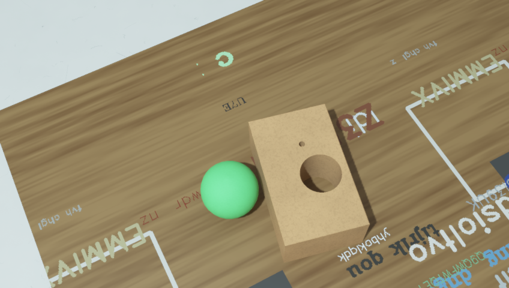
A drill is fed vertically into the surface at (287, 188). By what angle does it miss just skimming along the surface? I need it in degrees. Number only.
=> 90
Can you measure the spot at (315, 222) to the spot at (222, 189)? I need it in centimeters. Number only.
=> 6.9
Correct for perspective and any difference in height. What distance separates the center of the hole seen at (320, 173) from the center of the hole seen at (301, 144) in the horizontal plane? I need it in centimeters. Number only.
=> 2.7
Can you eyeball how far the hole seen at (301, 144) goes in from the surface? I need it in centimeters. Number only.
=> 0.7
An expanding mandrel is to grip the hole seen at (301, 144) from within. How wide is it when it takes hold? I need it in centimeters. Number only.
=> 0.5
